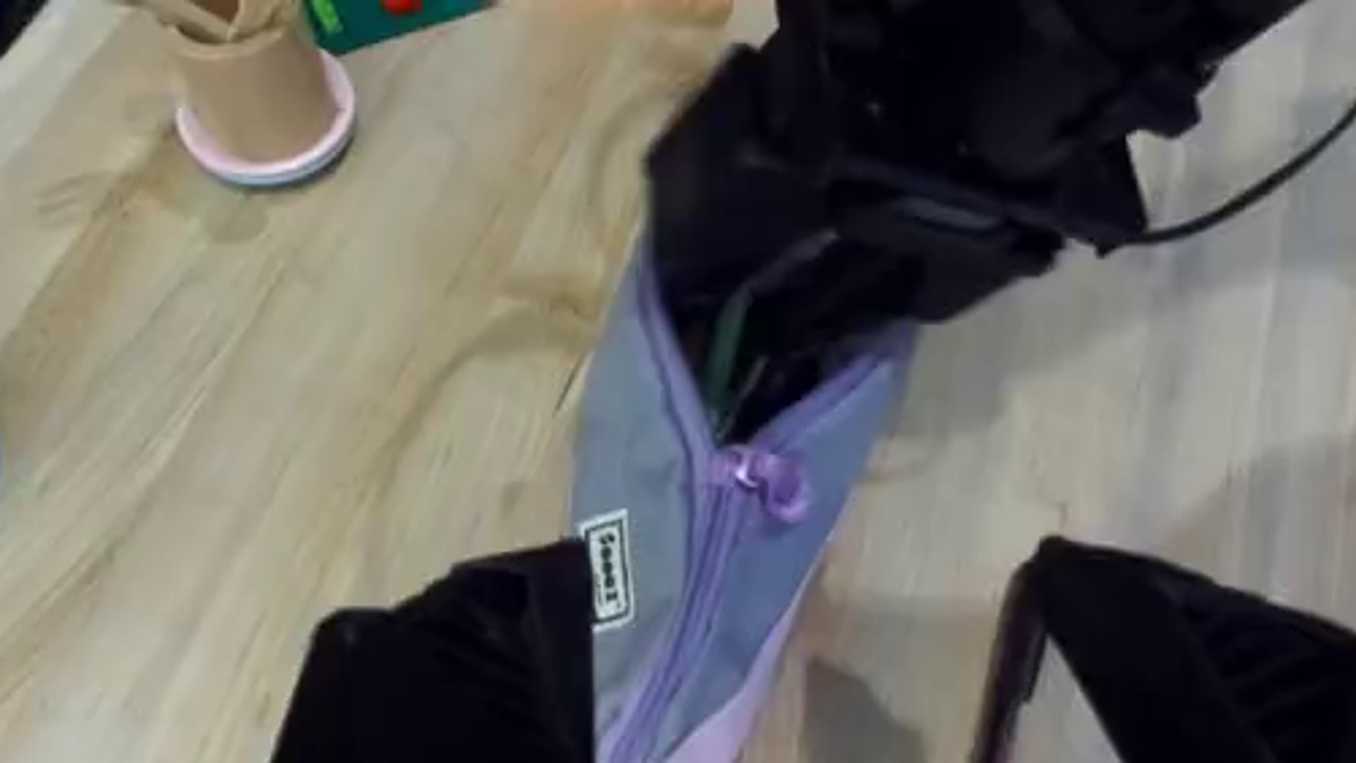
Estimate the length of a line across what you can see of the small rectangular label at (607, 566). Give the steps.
Actual size ≈ 4.0 cm
Edge pixels: (602, 514), (613, 627)
Size in the image = √((613 - 602)² + (627 - 514)²) = 114 px
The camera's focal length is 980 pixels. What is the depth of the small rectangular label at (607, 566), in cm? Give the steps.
Distance from the camera = focal length · actual size / size in the image = 980 · 4.0 / 114 = 34.4 cm
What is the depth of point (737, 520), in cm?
29.9
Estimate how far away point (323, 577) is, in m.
0.384
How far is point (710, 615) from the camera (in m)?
0.301
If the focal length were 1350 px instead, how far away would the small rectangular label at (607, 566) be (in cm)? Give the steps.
Distance from the camera = focal length · actual size / size in the image = 1350 · 4.0 / 114 = 47.4 cm
